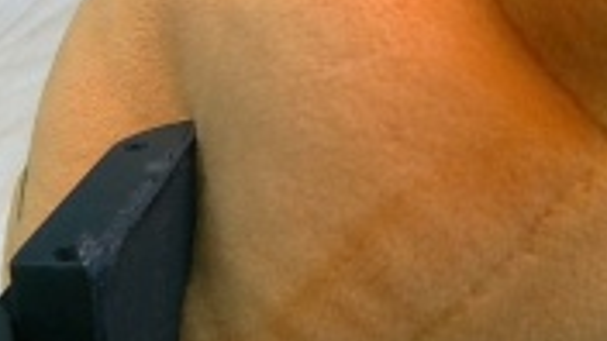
The camera depth at point [353, 32] is 7 cm.
The camera depth at point [177, 115] is 9 cm.
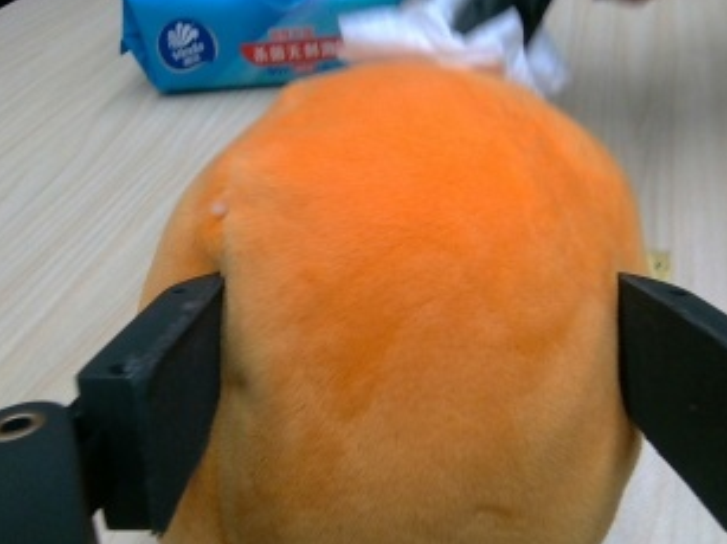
The camera depth at point [697, 419] is 7 cm.
The camera depth at point [346, 178] is 9 cm.
